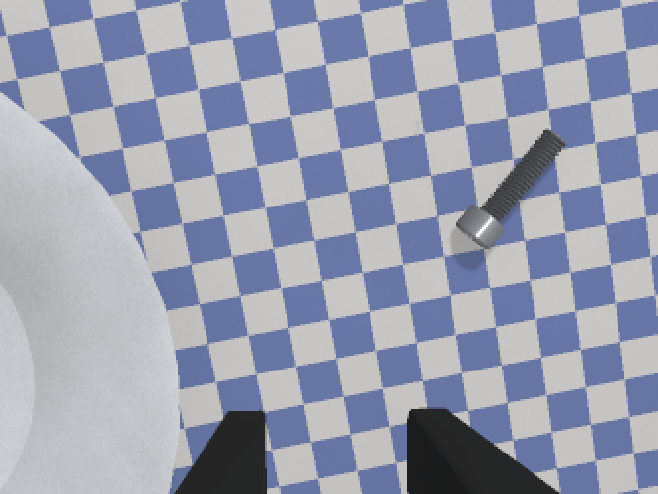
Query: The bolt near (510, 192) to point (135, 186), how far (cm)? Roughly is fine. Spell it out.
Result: eight centimetres
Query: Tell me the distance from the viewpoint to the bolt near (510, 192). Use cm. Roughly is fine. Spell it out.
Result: seventeen centimetres
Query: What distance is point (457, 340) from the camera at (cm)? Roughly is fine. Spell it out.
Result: eighteen centimetres
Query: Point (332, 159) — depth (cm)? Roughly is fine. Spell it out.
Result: seventeen centimetres
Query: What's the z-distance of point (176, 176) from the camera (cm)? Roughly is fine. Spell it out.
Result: seventeen centimetres
